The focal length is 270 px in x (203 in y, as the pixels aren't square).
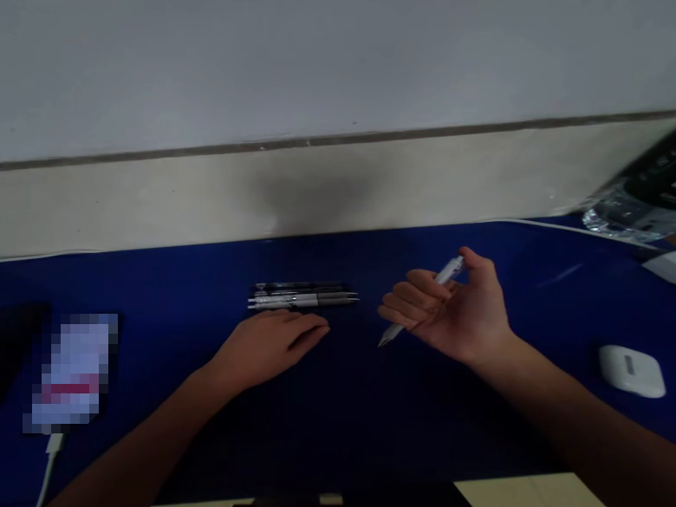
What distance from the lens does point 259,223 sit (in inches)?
15.73

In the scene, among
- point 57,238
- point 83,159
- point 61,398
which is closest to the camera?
point 61,398

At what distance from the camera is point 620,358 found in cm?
32.0

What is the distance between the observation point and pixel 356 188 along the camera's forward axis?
0.393 meters

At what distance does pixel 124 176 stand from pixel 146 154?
1.91 inches

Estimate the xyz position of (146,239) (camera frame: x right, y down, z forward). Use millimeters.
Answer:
(-291, -28, 374)

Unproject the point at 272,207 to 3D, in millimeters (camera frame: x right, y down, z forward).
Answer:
(-95, -85, 386)

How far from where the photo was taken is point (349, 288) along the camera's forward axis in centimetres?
37.0

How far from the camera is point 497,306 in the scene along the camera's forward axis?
0.258 metres

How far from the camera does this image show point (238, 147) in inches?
12.56

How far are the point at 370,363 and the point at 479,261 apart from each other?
198 millimetres

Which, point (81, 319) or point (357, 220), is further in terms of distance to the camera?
point (357, 220)

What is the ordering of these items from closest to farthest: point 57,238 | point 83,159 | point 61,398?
point 61,398
point 83,159
point 57,238

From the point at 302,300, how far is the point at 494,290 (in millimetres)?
206

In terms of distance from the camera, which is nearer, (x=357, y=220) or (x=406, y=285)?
(x=406, y=285)

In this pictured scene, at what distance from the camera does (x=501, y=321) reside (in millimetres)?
254

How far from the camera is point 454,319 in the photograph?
0.266 m

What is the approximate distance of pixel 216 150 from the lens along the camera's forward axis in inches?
12.40

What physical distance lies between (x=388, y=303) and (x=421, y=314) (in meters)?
0.032

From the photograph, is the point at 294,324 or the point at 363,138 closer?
the point at 294,324

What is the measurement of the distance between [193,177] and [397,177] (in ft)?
0.887

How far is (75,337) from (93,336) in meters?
0.020

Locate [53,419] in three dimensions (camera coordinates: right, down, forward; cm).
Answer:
(-29.3, 22.7, 22.1)
